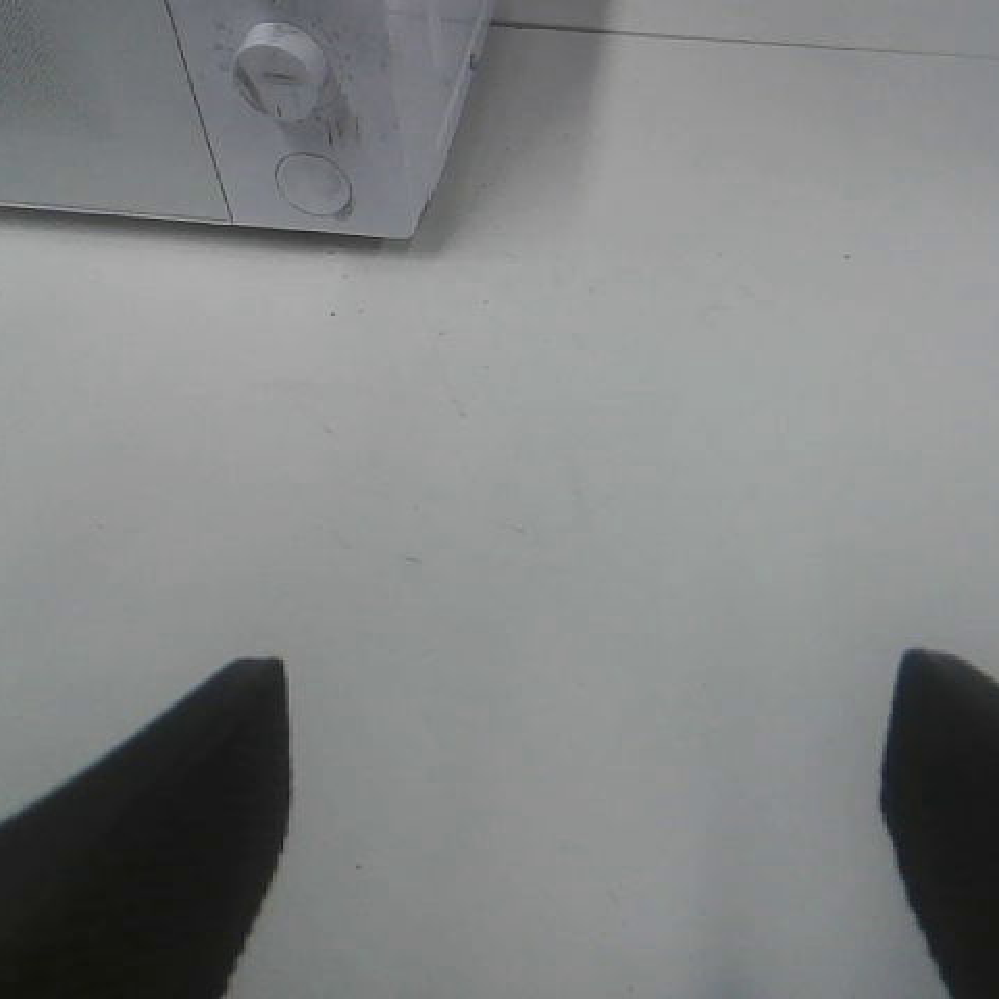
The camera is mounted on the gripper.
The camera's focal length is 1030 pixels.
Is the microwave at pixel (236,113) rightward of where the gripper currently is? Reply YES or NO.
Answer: NO
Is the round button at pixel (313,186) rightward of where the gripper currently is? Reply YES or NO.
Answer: NO
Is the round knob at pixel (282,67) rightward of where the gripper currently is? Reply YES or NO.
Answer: NO
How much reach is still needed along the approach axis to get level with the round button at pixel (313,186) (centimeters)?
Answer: I'd say 41.7 centimeters.
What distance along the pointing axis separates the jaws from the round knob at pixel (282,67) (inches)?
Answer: 14.5 inches.
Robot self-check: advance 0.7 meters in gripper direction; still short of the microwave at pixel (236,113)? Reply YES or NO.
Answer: NO
